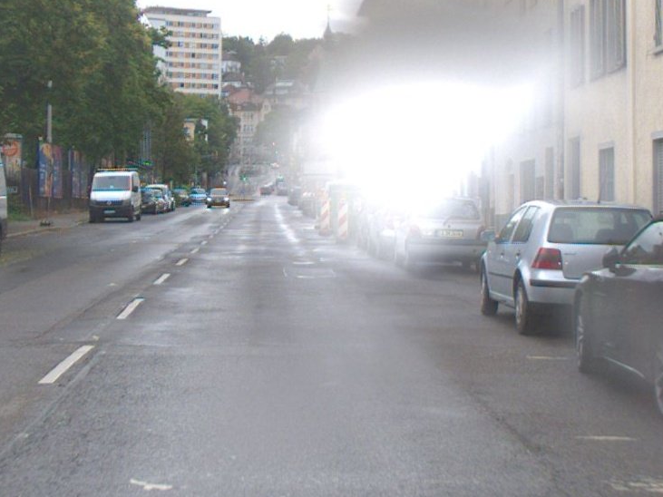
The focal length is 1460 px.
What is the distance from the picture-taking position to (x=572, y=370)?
41.2 feet

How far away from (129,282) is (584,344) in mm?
11143

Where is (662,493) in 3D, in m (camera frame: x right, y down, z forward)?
(1.68, 1.18, 7.54)

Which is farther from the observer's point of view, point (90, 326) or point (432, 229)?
point (432, 229)

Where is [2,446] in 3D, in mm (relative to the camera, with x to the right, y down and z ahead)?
(-1948, 1116, 8674)

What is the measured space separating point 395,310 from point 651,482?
33.3ft

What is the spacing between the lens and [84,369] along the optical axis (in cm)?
1221

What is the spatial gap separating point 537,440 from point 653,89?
20585mm

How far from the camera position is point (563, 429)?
373 inches

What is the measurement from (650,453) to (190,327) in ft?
27.2

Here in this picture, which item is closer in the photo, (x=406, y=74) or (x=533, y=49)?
(x=533, y=49)

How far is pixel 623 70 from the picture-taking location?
30984 mm

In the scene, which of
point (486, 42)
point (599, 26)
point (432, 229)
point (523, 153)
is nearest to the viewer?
point (432, 229)

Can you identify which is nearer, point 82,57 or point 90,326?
point 90,326

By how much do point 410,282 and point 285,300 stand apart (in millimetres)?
4847

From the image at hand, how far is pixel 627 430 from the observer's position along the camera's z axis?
955 cm

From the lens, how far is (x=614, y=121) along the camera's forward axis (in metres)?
31.9

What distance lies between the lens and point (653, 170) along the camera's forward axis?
28796 millimetres

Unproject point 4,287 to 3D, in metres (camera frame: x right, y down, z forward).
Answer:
(-5.00, 0.58, 22.28)

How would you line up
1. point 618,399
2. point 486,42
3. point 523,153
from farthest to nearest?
point 486,42
point 523,153
point 618,399

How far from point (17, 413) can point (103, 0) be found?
30465 mm

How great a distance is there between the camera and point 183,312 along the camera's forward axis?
17665 mm

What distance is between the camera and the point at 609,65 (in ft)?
106
